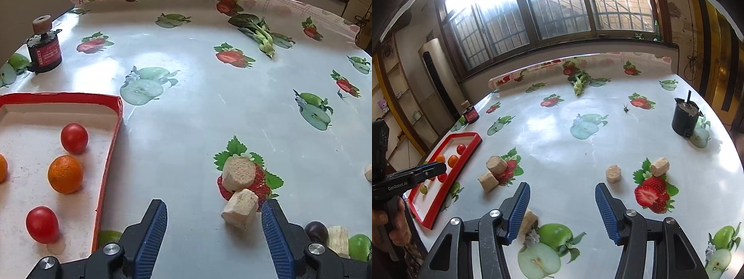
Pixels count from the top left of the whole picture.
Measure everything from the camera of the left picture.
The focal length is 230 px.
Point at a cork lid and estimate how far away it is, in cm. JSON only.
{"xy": [42, 25], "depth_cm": 24.5}
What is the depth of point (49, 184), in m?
0.190
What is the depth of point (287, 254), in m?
0.075
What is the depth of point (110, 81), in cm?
30.6
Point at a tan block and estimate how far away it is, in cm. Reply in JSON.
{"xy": [240, 213], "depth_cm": 19.1}
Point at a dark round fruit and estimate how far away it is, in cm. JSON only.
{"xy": [316, 230], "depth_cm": 19.6}
